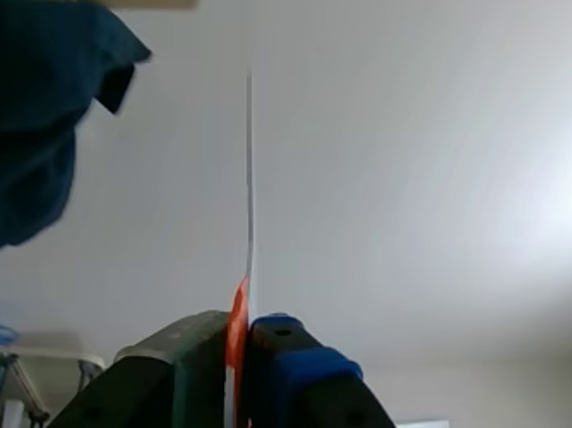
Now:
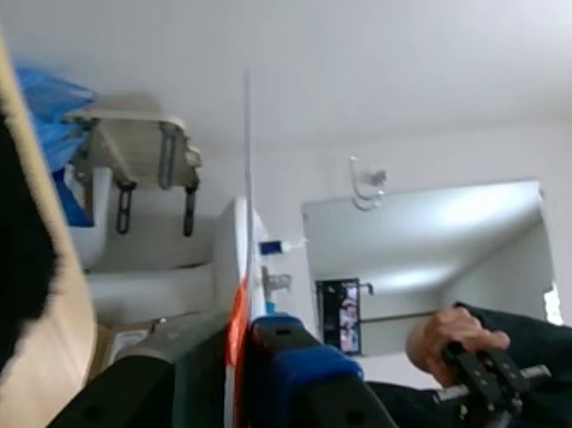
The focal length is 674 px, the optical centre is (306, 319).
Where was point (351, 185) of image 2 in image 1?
hidden
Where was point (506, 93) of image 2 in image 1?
[413, 341]
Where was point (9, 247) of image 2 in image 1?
moved
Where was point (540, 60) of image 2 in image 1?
[442, 315]
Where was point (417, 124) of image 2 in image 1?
hidden
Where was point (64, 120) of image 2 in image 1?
out of view
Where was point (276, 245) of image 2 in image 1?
out of view
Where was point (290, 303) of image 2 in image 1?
out of view
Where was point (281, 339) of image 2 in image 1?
on the gripper
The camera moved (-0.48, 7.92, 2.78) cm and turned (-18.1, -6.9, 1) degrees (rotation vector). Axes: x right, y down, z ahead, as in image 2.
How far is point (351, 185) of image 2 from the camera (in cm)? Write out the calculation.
Match in image 1: hidden, so can't triangulate
Depth ≈ 249.3 cm
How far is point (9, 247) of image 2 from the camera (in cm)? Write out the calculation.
Match in image 1: it moved, so can't triangulate
Depth ≈ 15.6 cm
